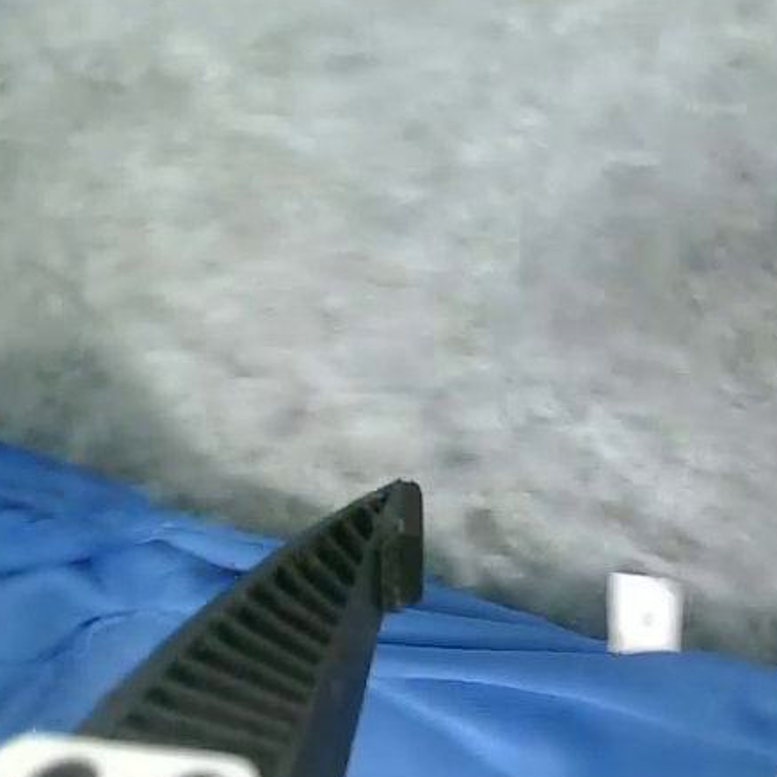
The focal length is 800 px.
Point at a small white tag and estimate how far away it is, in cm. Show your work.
Position in the image: (644, 610)
Edges: (645, 575), (645, 651)
Size in the image = 651 - 575 = 76 px
Real size: about 1.7 cm
Distance from the camera = focal length * real size / size in the image = 800 * 1.7 / 76 = 17.9 cm
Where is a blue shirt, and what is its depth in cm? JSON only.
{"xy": [80, 635], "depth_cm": 17.3}
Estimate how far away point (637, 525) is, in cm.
18.3
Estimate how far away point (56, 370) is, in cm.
17.7
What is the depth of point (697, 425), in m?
0.178
